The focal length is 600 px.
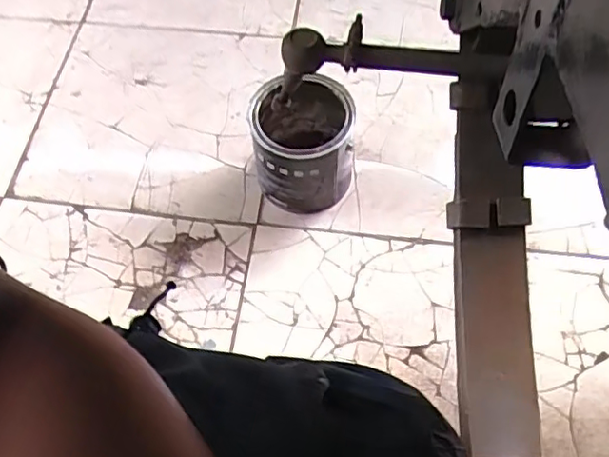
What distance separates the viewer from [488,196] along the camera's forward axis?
1.808 ft

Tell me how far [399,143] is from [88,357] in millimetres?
771

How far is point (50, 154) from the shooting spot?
0.929m

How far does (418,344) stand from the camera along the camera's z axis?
2.723 ft

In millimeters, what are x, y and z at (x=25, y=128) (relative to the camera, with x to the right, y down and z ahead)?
(-438, -158, 941)

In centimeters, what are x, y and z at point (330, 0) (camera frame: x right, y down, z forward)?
(4.2, -36.2, 95.3)

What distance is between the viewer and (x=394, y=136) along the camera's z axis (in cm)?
97.1

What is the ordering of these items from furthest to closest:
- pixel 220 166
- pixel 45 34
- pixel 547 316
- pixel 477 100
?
pixel 45 34, pixel 220 166, pixel 547 316, pixel 477 100

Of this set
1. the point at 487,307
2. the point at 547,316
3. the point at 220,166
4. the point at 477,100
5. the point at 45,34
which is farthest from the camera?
the point at 45,34

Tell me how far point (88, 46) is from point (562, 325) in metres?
0.865

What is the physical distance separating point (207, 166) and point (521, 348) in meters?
0.556

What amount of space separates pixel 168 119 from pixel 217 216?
0.586ft

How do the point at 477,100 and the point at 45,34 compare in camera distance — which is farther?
the point at 45,34

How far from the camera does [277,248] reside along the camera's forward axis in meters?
0.875

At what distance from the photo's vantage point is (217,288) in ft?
2.803

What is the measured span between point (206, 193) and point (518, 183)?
1.670 ft

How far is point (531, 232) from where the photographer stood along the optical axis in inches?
35.39

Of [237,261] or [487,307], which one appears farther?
[237,261]

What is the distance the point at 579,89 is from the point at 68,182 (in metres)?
0.751

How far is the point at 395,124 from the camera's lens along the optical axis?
949mm

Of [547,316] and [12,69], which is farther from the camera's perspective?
[12,69]

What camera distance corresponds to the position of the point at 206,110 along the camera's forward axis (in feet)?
3.174

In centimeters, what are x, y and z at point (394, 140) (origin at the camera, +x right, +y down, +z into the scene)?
(14.8, -14.5, 98.4)
